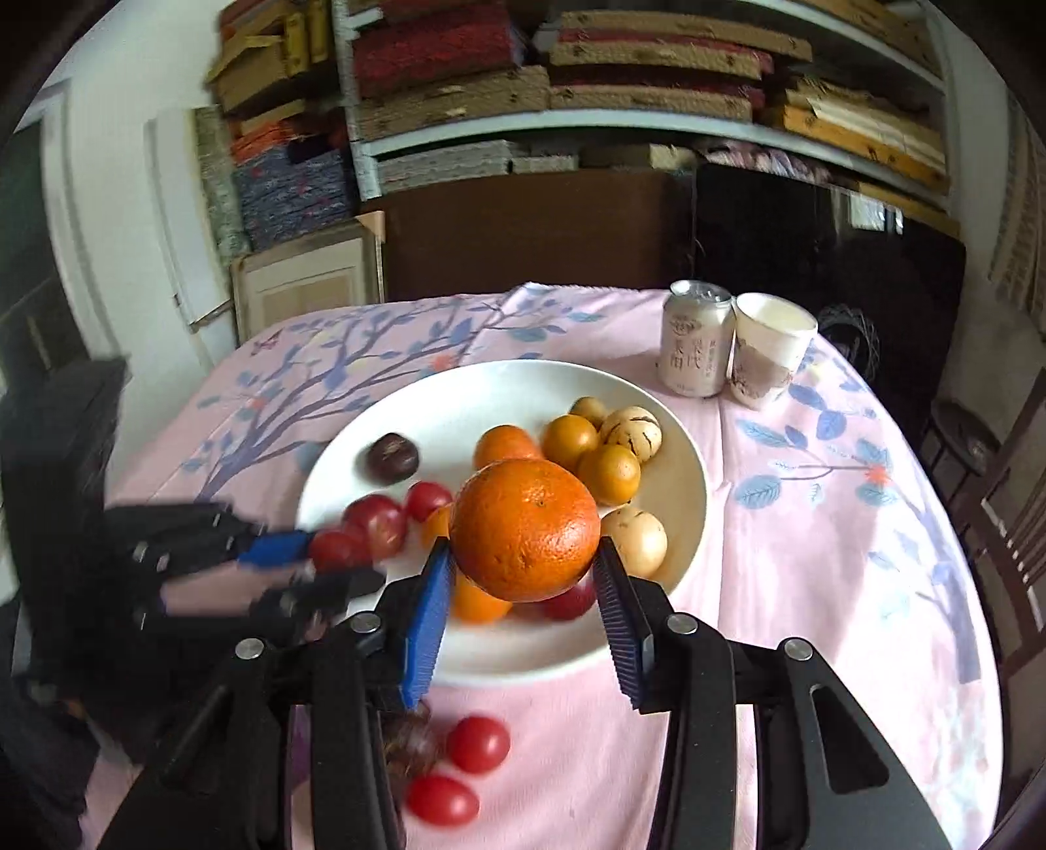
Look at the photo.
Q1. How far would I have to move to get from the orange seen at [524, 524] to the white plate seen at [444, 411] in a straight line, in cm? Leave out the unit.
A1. 24

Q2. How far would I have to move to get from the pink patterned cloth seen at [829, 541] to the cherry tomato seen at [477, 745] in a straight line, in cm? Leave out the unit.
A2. 24

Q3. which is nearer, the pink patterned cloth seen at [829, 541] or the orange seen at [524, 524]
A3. orange

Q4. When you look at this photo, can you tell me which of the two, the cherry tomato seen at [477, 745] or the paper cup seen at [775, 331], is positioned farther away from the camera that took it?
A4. paper cup

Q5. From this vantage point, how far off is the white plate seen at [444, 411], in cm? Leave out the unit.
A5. 33

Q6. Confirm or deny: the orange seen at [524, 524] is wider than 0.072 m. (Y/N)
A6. N.

